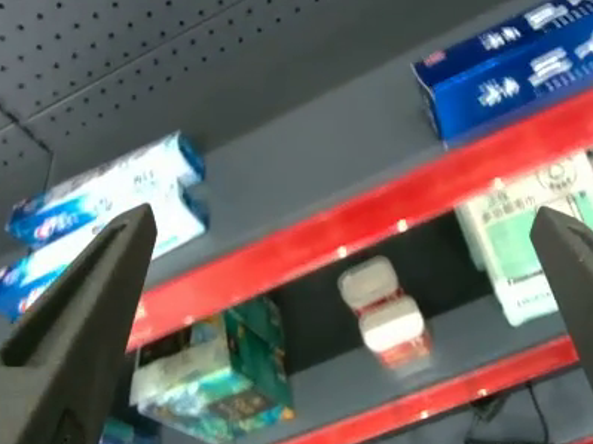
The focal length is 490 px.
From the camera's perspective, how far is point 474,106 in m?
0.335

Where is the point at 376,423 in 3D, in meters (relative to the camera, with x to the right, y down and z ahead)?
(0.111, 0.279, 0.652)

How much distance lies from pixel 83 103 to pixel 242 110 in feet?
0.731

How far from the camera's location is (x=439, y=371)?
64.1 centimetres

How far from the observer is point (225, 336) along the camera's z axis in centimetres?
59.2

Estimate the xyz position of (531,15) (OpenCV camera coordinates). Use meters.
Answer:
(0.158, -0.139, 0.327)

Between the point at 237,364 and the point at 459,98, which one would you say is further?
the point at 237,364

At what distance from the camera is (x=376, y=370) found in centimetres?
67.6

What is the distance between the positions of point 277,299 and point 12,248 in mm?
412

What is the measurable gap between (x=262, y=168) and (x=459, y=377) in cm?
40.6

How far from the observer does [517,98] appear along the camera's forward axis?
33.7 cm

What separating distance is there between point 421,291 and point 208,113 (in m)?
0.414

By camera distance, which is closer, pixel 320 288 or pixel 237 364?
pixel 237 364

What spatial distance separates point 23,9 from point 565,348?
745mm

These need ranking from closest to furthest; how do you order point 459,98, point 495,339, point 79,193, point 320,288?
1. point 459,98
2. point 79,193
3. point 495,339
4. point 320,288

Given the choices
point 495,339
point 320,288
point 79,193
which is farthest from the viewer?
point 320,288

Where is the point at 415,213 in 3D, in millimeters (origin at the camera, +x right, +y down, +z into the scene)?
(91, -6, 368)

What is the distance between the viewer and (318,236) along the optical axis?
37.5 centimetres

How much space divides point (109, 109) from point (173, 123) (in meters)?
0.115

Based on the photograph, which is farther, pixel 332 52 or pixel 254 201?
pixel 332 52

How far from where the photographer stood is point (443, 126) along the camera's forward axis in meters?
0.343

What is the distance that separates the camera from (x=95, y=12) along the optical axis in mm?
533

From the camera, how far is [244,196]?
1.357ft
